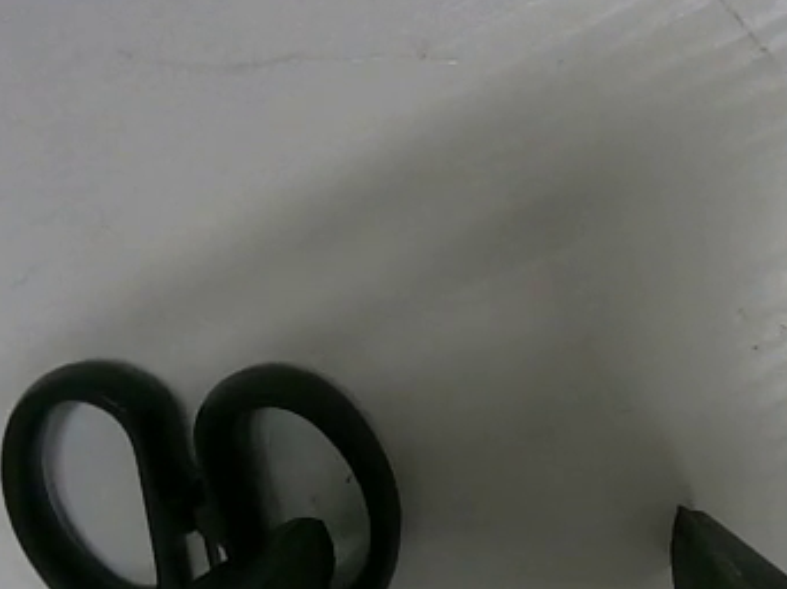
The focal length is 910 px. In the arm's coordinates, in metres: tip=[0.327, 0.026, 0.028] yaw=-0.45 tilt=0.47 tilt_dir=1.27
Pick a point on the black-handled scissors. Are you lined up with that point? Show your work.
Black-handled scissors: pixel (208, 491)
Going straight down, the gripper lands at: (503, 513)
Offset right in the picture ≈ -0.048 m
Offset up in the picture ≈ 0.007 m
Picture right, in the arm's axes = (cos(yaw), sin(yaw)) = (cos(-0.45), sin(-0.45)) = (0.900, -0.435)
Picture up, in the arm's axes = (-sin(yaw), cos(yaw)) = (0.435, 0.900)
Move = offset right × picture right + offset up × picture up = -0.048 × (0.900, -0.435) + 0.007 × (0.435, 0.900) = (-0.040, 0.027) m
Goal = tip + move = (0.327, 0.026) + (-0.040, 0.027) = (0.287, 0.053) m
Distance to move = √((-0.040)² + 0.027²) = 0.048 m
Lined up (within 0.02 m)? 0.048 ≥ 0.02, so no
